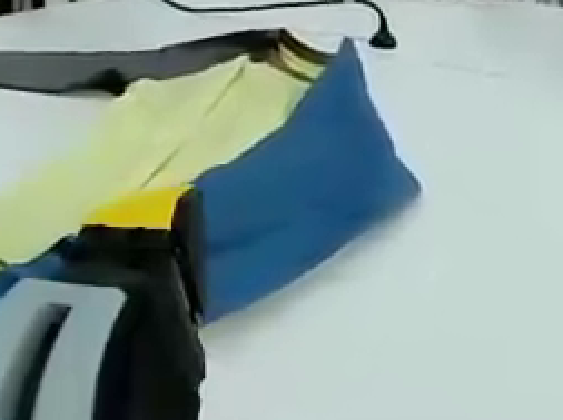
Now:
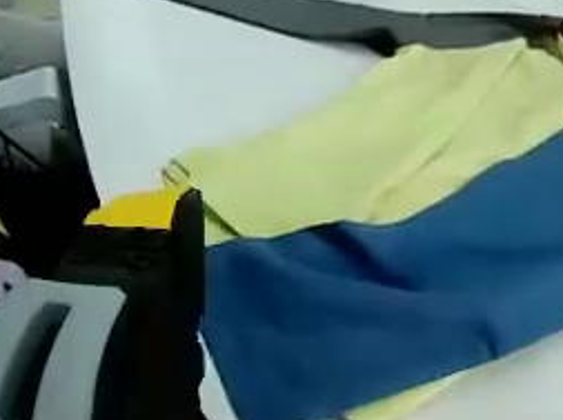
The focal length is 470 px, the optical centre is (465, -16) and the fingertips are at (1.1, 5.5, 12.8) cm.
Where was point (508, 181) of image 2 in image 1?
[220, 183]
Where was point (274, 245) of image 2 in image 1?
[29, 268]
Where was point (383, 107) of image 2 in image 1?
[116, 140]
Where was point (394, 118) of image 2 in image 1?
[125, 148]
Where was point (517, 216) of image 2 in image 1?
[228, 212]
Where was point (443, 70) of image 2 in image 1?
[168, 97]
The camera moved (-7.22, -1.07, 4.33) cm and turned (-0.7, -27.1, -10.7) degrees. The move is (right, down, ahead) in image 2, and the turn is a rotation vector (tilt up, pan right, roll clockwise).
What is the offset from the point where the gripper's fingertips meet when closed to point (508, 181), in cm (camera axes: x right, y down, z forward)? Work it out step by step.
Match in image 1: (220, 183)
Lens distortion: too large to triangulate
Depth ≈ 25.7 cm
Right of the camera ≈ 2.5 cm
Down from the camera ≈ 11.5 cm
From the fingertips = (right, down, depth) − fingertips = (2.5, 11.5, 25.7) − (1.1, 5.5, 12.8) = (1.4, 6.0, 12.9) cm
Between the fingers? no
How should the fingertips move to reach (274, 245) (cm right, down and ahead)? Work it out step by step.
Match in image 1: (29, 268)
Lens distortion: too large to triangulate
Depth ≈ 16.4 cm
Right of the camera ≈ -8.1 cm
Down from the camera ≈ 11.0 cm
From the fingertips = (right, down, depth) − fingertips = (-8.1, 11.0, 16.4) − (1.1, 5.5, 12.8) = (-9.2, 5.5, 3.6) cm
Between the fingers? no
